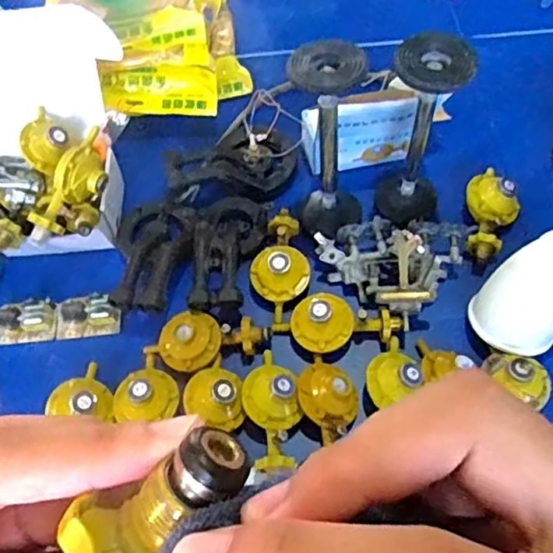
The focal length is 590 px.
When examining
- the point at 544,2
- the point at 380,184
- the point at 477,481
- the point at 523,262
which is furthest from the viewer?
the point at 544,2

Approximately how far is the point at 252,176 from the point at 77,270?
0.308 m

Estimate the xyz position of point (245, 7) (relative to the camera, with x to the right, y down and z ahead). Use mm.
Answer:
(-64, -559, 1229)

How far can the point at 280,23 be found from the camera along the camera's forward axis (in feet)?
3.906

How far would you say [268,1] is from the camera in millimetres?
1222

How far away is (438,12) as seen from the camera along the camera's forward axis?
3.773 feet

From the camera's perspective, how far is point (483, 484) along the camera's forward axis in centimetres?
11.9

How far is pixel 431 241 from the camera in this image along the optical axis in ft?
2.768

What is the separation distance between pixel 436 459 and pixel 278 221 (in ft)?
2.452

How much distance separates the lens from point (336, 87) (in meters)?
0.682

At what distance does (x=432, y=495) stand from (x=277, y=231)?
72.4cm

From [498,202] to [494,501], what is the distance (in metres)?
0.797

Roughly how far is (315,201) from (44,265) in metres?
0.424

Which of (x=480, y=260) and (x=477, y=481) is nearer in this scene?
(x=477, y=481)

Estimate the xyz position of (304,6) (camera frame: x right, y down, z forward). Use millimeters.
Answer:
(56, -547, 1198)

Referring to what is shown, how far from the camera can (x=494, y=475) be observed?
0.118 meters

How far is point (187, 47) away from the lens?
0.973 meters

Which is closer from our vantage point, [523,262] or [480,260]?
[523,262]

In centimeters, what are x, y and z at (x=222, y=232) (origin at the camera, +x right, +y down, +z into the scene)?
(-7.9, -6.4, 85.8)

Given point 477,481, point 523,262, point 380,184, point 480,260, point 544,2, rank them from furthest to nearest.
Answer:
point 544,2 > point 380,184 > point 480,260 > point 523,262 > point 477,481

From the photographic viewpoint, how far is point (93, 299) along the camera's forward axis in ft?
2.722

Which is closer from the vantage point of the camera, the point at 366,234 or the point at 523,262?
the point at 523,262

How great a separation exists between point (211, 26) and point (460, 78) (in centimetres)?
54.8
